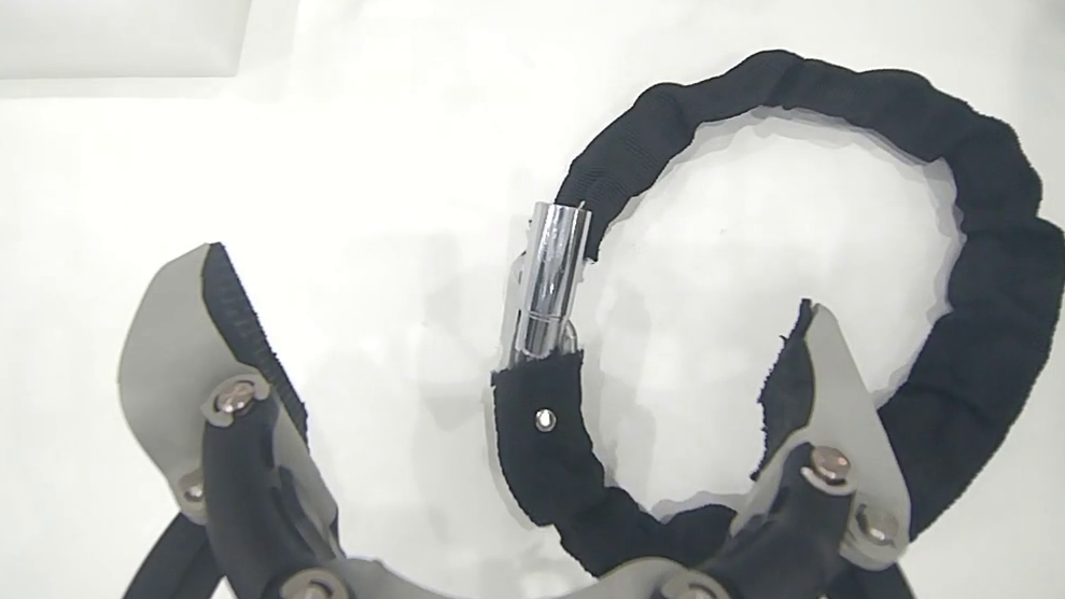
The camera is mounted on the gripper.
Question: Estimate depth: the shiny metal cylinder.
Answer: approx. 6.6in

Question: Can you tell whether the shiny metal cylinder is broader than 0.3in? (Y/N)
Answer: Y

Question: longest dimension the shiny metal cylinder
Answer: approx. 2.0in

